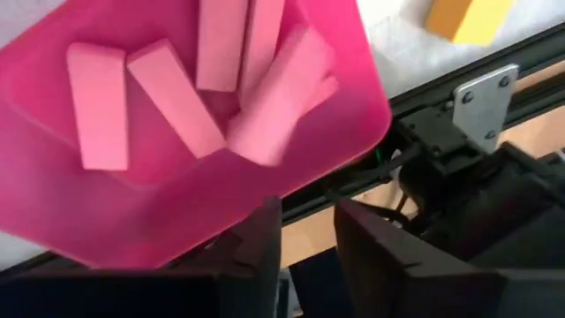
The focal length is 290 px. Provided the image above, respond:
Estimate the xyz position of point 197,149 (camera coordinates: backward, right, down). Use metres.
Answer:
(-0.192, -0.055, -0.006)

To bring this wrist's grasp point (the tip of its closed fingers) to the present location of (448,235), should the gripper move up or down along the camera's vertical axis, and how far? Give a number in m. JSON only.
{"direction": "down", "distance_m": 0.023}

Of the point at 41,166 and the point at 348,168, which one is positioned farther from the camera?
the point at 348,168

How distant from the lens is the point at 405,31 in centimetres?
19.5

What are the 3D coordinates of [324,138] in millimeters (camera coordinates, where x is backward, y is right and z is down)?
(-185, 28, -13)

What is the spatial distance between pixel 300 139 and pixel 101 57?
4.75 inches

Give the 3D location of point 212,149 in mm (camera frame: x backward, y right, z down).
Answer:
(-195, -46, -6)

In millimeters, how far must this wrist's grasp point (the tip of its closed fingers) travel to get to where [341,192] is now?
147

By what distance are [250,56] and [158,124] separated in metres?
0.079

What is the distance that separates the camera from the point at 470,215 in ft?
0.503

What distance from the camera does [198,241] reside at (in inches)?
7.04

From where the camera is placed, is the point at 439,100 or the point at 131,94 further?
the point at 439,100

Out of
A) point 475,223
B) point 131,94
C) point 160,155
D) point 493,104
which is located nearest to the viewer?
point 475,223

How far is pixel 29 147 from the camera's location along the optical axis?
0.170m

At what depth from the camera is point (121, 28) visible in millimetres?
152

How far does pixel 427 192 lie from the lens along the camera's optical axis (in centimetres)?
19.6

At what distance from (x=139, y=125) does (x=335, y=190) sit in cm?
16.0

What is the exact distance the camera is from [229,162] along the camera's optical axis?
21.0 cm

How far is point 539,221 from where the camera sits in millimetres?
123

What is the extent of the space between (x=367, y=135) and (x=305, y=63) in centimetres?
5.5

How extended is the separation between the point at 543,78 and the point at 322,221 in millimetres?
239

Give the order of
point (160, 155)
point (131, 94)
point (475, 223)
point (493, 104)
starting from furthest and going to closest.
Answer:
point (493, 104)
point (160, 155)
point (131, 94)
point (475, 223)

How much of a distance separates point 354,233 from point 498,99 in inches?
9.00

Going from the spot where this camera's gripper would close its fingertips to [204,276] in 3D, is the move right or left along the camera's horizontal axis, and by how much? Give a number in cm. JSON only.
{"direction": "left", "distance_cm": 2.0}

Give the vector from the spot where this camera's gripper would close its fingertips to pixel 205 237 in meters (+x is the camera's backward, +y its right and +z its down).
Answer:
(-0.070, -0.057, 0.030)

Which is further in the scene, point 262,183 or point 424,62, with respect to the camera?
point 424,62

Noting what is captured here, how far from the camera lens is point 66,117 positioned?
173 mm
